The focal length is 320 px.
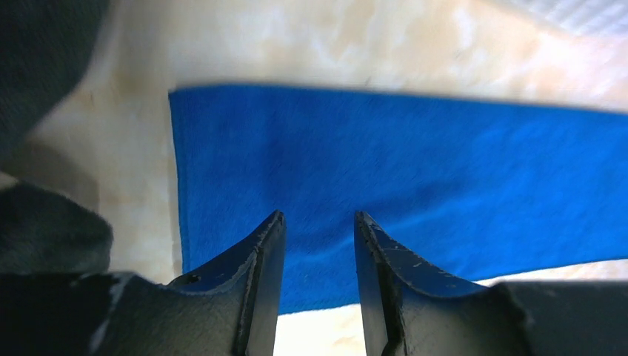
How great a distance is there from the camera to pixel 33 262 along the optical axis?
0.369 ft

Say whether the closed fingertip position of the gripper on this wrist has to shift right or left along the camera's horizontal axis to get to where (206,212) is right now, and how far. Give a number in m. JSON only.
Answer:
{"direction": "left", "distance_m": 0.062}

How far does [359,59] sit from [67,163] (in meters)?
0.156

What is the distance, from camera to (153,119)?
15.5cm

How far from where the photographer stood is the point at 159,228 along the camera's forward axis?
17.2 centimetres

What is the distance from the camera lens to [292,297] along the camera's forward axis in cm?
21.4

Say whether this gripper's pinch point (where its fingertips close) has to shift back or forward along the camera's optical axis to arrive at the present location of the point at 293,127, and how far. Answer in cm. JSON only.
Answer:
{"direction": "forward", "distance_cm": 2.8}

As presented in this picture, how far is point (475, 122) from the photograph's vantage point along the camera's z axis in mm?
216

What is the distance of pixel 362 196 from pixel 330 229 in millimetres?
29

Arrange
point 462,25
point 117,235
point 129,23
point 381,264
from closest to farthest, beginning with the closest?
point 381,264 < point 129,23 < point 117,235 < point 462,25

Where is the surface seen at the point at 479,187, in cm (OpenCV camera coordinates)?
(11.8, 0.7, 23.5)

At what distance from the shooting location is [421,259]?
9.2 cm

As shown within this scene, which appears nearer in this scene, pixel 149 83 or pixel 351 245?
pixel 149 83

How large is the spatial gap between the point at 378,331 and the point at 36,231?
0.120 m

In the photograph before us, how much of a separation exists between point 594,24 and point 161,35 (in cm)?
27.6

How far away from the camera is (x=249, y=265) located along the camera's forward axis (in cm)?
8.4

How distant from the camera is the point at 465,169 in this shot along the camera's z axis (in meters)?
0.225

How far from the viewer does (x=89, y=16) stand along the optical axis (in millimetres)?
98

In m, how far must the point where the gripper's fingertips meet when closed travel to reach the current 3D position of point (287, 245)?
0.059

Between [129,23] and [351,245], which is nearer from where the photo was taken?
[129,23]

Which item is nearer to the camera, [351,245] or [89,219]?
[89,219]

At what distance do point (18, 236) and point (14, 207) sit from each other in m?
0.010

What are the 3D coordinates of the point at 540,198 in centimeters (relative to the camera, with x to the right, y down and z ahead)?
(18.3, 1.7, 26.1)

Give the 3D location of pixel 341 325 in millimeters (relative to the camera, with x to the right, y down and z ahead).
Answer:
(17, 110, 238)

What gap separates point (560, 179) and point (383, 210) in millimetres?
166

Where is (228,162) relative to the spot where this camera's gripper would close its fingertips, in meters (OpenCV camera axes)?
(-0.049, -0.028, 0.022)

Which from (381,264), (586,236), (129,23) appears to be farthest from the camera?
(586,236)
